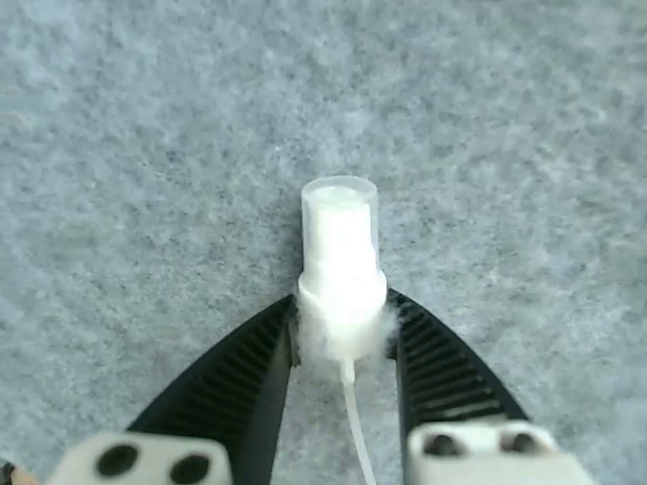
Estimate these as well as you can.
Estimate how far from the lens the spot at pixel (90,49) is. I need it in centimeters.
The spot at pixel (90,49) sits 10.2 centimeters from the camera.
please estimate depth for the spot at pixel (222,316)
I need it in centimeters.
The spot at pixel (222,316) lies at roughly 13.2 centimeters from the camera.
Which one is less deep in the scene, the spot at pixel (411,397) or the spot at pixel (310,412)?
In this photo, of the spot at pixel (411,397) and the spot at pixel (310,412), the one closer to the camera is the spot at pixel (411,397).
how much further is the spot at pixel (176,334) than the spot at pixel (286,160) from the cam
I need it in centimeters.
Behind the spot at pixel (286,160), at a greater camera distance, sits the spot at pixel (176,334), by 2.4 centimeters.
